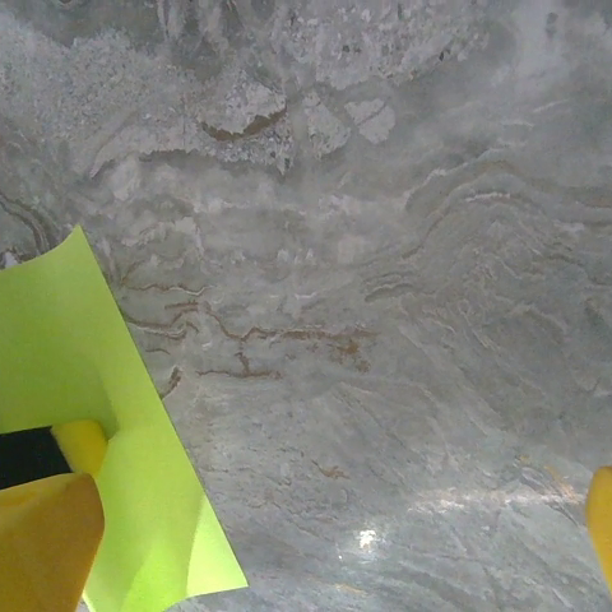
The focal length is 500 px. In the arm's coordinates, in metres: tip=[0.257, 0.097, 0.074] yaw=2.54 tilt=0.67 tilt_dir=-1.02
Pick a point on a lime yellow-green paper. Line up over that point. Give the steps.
Lime yellow-green paper: at (38, 341)
Where the gripper would land: (471, 395)
Gap right in the image ~ -0.233 m
Gap up in the image ~ -0.011 m (measured parallel to the ground, though from here the point appears above the landing spot)
Image right, in the arm's axes = (cos(yaw), sin(yaw)) = (cos(2.54), sin(2.54)) = (-0.824, 0.566)
Image up, in the arm's axes = (-sin(yaw), cos(yaw)) = (-0.566, -0.824)
Move = gap right * image right + gap up * image up = -0.233 * (-0.824, 0.566) + (-0.011) * (-0.566, -0.824) = (0.198, -0.123) m
Target = tip + move = (0.257, 0.097) + (0.198, -0.123) = (0.455, -0.026) m
Distance to move = sqrt(0.198**2 + (-0.123)**2) = 0.233 m
Lined up already (within 0.02 m)? 0.233 >= 0.02, so no
